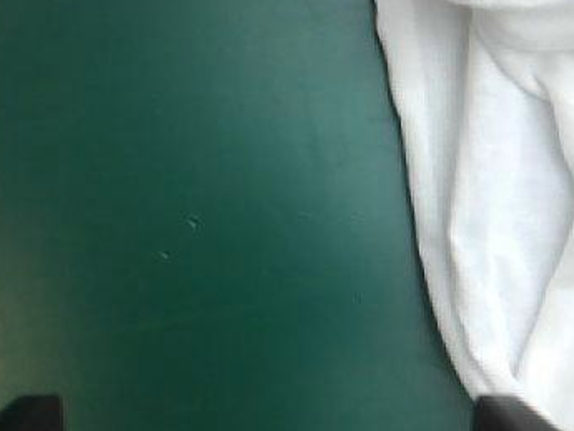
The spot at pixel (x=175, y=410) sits 26.6cm from the camera.
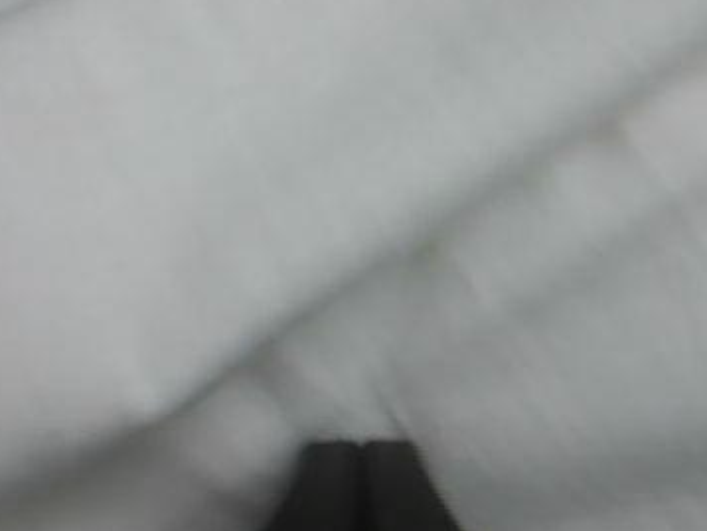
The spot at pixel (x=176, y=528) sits 11.7cm from the camera.
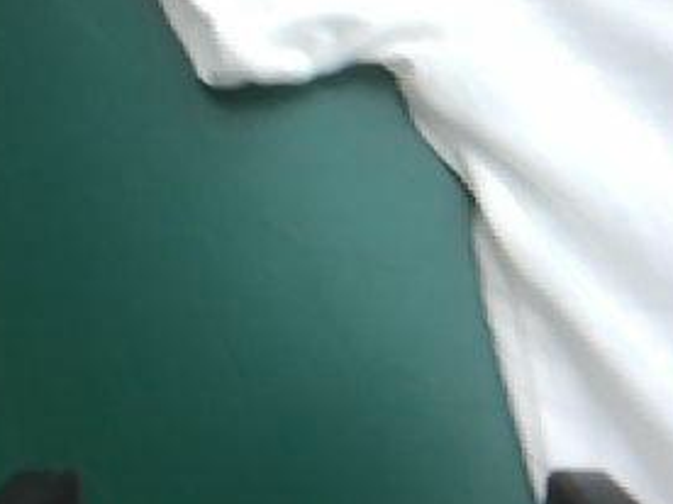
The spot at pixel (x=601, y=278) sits 33.6cm from the camera.
